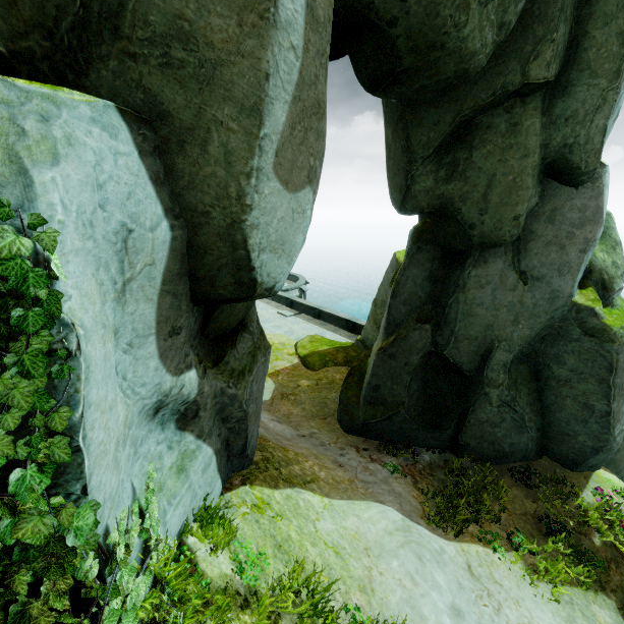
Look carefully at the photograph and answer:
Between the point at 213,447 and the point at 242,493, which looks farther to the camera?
the point at 242,493

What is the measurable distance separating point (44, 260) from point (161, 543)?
296cm

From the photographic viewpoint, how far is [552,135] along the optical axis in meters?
6.67

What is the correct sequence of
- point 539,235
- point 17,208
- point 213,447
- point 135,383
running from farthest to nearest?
point 539,235, point 213,447, point 135,383, point 17,208

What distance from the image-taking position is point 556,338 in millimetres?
8349

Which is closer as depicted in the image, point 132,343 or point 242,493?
point 132,343

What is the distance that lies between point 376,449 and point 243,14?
10051 millimetres

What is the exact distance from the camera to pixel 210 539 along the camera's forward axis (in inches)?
161

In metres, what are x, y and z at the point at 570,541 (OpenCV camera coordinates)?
(6.02, 5.33, 7.68)

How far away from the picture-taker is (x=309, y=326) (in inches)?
905

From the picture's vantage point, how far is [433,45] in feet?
15.3

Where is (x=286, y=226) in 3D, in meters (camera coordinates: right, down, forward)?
(-0.28, -0.94, 3.57)

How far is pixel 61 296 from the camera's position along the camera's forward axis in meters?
1.78

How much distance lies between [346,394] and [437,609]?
611cm

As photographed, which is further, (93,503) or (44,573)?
(93,503)

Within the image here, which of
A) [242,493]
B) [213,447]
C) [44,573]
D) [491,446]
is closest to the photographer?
[44,573]

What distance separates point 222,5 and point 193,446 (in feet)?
14.9

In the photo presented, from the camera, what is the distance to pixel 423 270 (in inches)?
352

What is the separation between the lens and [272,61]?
2698 millimetres

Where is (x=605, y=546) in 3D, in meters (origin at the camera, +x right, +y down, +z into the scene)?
(6.69, 5.34, 7.54)

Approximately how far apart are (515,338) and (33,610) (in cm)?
941

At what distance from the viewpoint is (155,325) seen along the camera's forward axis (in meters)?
3.09

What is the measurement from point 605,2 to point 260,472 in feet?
34.7
